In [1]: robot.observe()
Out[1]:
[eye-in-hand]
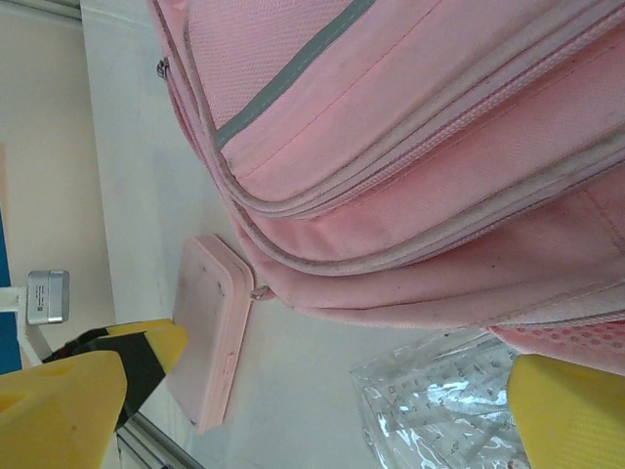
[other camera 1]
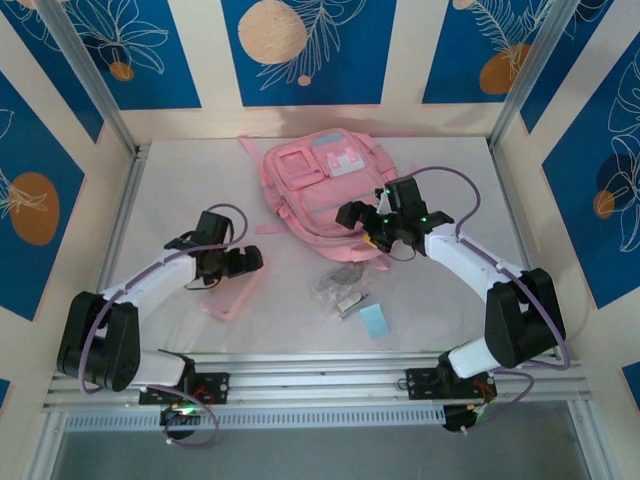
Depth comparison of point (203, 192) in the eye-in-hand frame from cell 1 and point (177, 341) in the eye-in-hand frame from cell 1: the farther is point (203, 192) in the eye-in-hand frame from cell 1.
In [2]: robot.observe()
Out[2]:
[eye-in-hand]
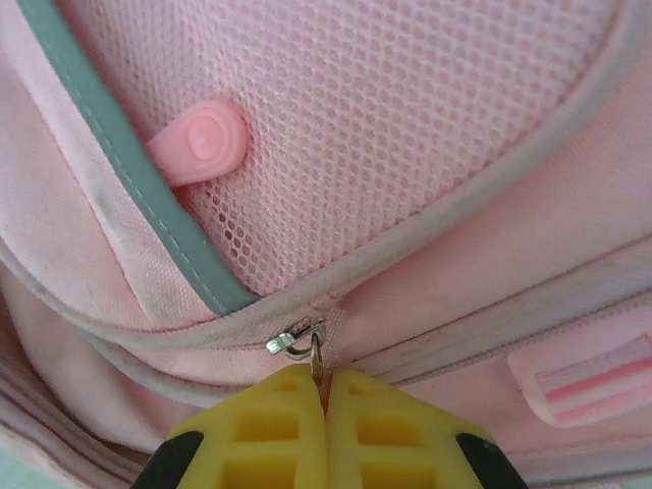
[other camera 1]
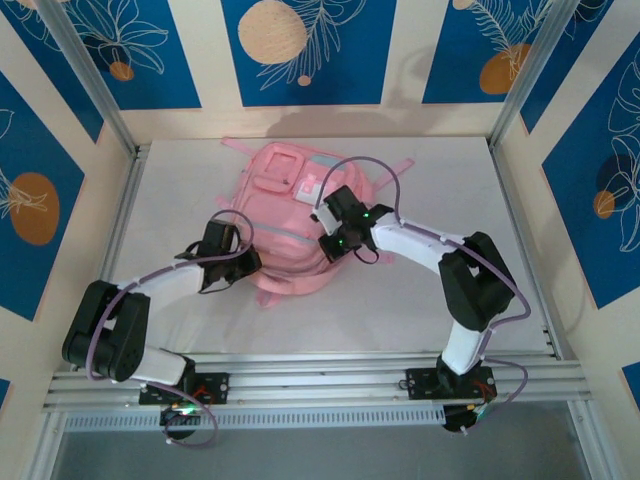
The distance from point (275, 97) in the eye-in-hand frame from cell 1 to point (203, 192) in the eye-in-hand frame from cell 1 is 0.256 m.
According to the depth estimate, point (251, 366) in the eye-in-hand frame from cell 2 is 0.100 m from the camera.
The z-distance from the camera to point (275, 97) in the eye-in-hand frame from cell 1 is 0.148 m.
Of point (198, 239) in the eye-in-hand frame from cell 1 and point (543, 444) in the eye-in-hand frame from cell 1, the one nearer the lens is point (543, 444) in the eye-in-hand frame from cell 1.
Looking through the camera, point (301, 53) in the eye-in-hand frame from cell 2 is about 0.068 m away.
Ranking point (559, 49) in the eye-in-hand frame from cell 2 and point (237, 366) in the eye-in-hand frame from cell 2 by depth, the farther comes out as point (237, 366) in the eye-in-hand frame from cell 2.
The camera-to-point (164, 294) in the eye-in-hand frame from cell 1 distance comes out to 0.485 m.
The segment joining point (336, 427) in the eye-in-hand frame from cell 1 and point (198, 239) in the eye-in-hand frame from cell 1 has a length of 0.206 m.
